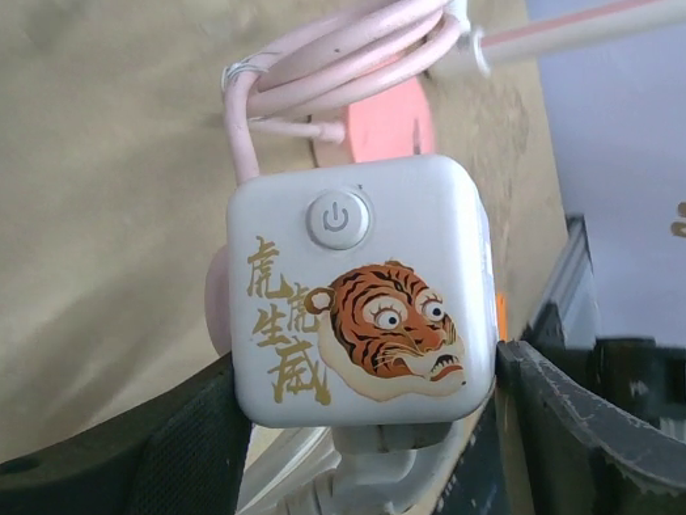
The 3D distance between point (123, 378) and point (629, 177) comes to 686 millimeters.
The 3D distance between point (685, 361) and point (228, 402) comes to 493 millimeters.
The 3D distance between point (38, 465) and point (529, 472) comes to 91 millimeters.
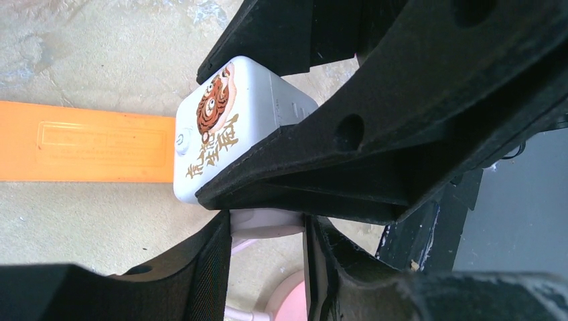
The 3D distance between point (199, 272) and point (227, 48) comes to 91 millimeters.
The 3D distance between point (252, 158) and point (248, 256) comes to 194 millimeters.
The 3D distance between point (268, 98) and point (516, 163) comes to 490 millimeters.
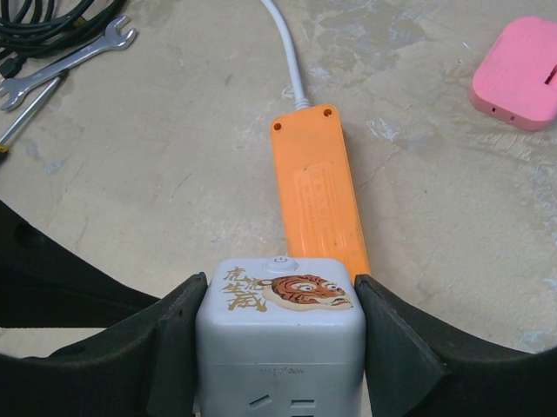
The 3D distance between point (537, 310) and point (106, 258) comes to 322 millimeters.
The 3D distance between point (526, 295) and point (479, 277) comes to 28 millimeters.
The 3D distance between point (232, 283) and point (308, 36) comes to 240 millimeters.
